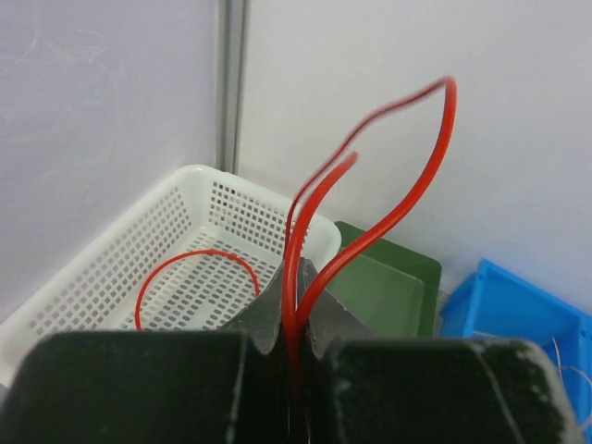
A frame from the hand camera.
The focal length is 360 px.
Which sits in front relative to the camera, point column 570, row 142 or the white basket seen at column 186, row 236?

point column 570, row 142

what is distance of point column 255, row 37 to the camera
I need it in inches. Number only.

19.0

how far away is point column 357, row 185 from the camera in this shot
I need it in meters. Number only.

0.575

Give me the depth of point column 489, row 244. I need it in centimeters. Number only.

54.1

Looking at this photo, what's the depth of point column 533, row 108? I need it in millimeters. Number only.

401

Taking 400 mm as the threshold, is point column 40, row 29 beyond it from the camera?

no

